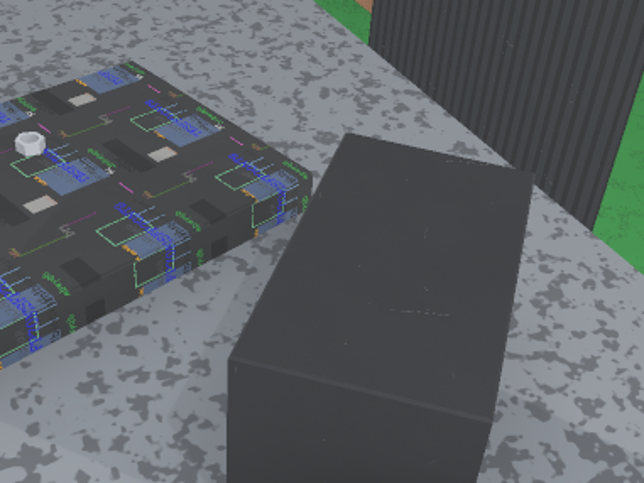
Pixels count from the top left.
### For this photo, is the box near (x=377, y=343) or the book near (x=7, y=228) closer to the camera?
the box

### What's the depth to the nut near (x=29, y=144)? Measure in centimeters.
36.8 centimeters

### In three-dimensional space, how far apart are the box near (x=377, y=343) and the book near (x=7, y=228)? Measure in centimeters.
16.3 centimeters

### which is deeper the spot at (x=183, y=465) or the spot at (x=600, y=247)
the spot at (x=600, y=247)

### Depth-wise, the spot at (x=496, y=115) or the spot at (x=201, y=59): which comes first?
the spot at (x=201, y=59)

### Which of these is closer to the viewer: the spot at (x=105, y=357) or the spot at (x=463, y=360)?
the spot at (x=463, y=360)

